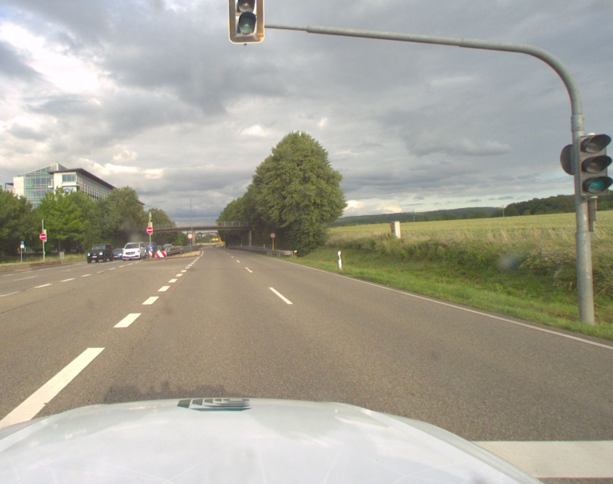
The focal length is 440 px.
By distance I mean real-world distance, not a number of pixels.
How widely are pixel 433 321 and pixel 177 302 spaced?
19.5ft

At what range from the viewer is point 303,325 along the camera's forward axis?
27.3ft

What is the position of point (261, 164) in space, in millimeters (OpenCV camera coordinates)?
(-5767, -9451, 54175)

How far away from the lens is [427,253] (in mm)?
23468

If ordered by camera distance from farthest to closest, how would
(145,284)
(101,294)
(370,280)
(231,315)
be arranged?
1. (370,280)
2. (145,284)
3. (101,294)
4. (231,315)

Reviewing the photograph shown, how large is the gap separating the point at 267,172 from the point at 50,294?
129ft

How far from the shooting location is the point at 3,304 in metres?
10.4

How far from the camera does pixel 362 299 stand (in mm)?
12143

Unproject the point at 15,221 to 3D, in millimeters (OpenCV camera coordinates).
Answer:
(-36076, -2424, 48320)

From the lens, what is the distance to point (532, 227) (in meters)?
28.8

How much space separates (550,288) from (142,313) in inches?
459

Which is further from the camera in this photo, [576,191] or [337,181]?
[337,181]

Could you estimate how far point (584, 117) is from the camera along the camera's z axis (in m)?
9.76

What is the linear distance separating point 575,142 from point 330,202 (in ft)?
122

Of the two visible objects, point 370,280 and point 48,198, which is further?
point 48,198

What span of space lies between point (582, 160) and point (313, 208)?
3628 cm

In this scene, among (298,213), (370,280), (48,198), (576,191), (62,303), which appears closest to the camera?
(576,191)

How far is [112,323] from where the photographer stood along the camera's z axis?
7.84 metres

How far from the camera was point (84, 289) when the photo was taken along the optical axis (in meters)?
14.2

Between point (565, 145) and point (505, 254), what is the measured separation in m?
8.23

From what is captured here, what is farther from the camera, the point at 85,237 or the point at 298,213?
the point at 85,237

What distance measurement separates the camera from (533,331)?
823 cm

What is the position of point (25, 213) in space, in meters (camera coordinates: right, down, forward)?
(-37.69, -3.80, 52.65)
